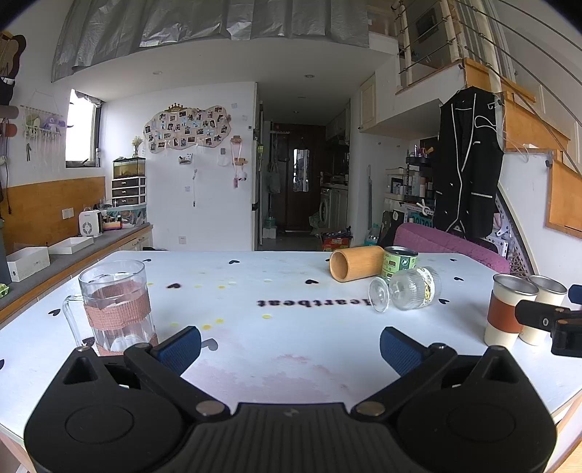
true distance the spot at column 403, row 197 to the spot at column 389, row 157 (m) = 0.92
the spot at column 389, row 157 distance from viewpoint (m) = 2.51
the spot at column 403, row 197 depth value (m) = 1.84
the spot at column 355, row 234 distance to camera (m) = 2.85
far object the spot at column 191, row 311 vs the spot at column 345, row 36 = spot at column 345, row 36
camera-to-spot at column 302, row 90 distance (m) = 2.58
